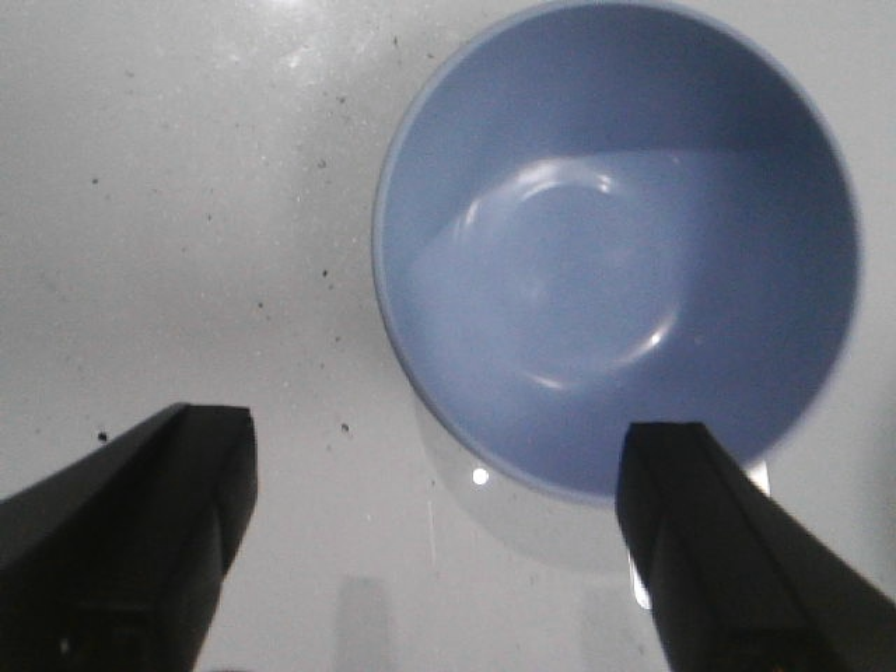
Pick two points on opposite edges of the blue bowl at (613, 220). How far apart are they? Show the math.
Real size ≈ 13.1 cm
Opposite edges: (380, 301), (844, 181)
Size in the image = √((844 - 380)² + (301 - 181)²) = 479 px
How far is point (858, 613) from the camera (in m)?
0.070
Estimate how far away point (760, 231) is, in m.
0.214
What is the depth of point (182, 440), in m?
0.098
